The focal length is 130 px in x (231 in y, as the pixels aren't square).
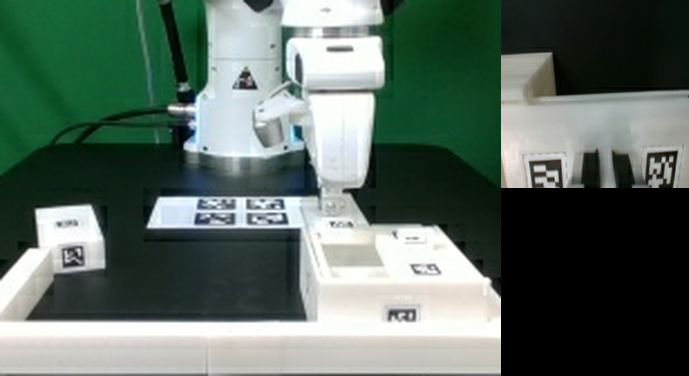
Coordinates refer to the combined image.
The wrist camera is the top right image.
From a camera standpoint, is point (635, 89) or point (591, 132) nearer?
point (591, 132)

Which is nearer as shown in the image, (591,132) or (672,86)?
(591,132)

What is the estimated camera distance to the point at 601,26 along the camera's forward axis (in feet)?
0.40

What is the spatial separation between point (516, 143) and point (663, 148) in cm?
12.4

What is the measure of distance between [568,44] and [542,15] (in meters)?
0.03

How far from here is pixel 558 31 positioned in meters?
0.12

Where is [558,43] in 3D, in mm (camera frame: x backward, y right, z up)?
(-123, -35, 26)

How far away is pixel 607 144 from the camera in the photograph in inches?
4.45

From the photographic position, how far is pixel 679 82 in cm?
13.0

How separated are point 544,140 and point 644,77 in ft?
0.32

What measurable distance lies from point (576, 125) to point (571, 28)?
5.0cm

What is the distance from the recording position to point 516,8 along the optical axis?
0.385 ft

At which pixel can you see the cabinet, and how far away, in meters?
(602, 126), 0.109 meters

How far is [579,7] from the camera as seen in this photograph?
0.385 feet

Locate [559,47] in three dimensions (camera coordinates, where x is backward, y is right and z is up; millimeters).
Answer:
(-124, -35, 24)

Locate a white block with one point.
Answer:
[526,75]

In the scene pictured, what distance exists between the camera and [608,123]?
0.11m

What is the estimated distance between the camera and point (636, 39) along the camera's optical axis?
123 mm
